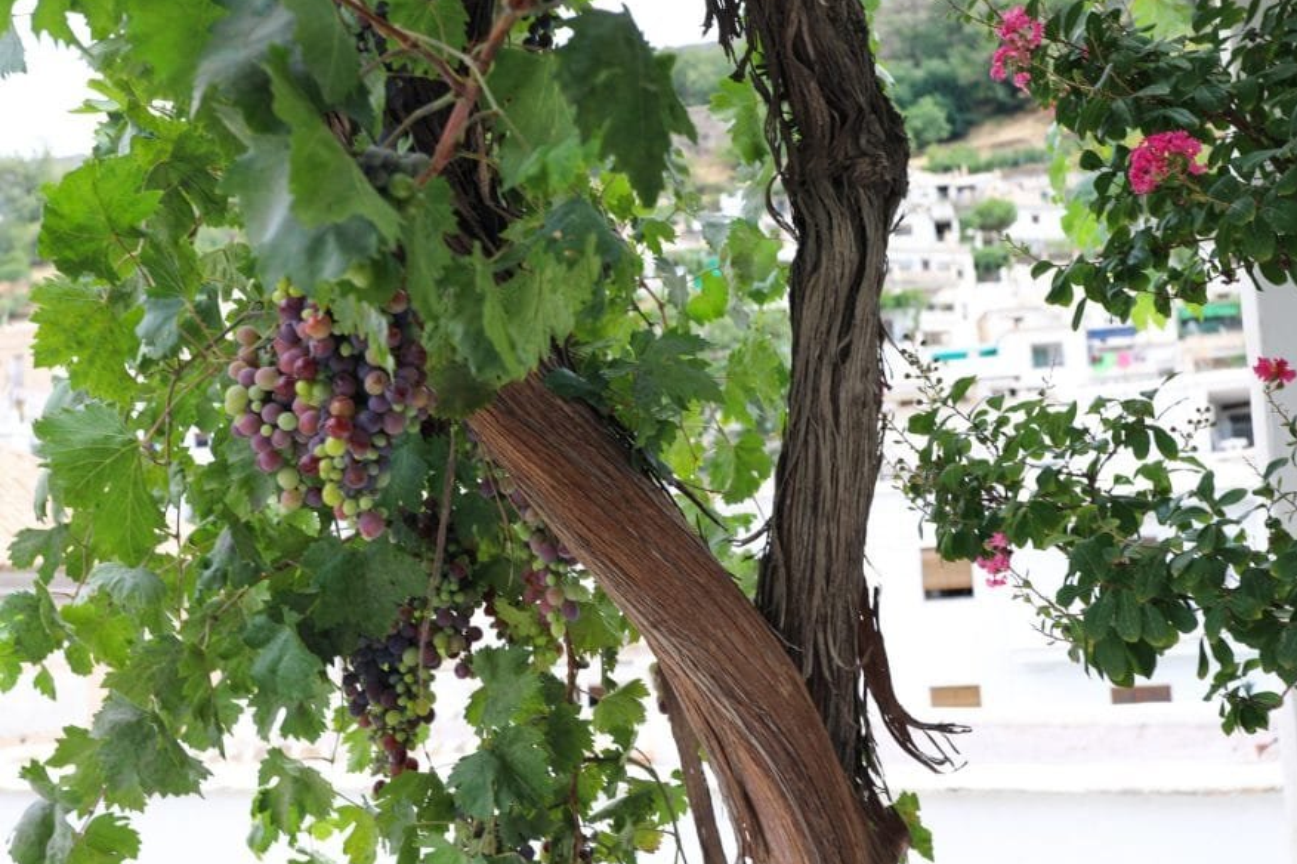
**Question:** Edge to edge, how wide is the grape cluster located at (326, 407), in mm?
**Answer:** 126 millimeters.

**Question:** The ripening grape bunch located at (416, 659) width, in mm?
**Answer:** 83 millimeters.

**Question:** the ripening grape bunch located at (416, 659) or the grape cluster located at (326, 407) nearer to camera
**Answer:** The grape cluster.

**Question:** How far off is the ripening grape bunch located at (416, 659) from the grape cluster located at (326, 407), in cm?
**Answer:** 37.1 centimeters.

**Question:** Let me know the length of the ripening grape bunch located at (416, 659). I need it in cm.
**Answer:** 18.2 centimeters.

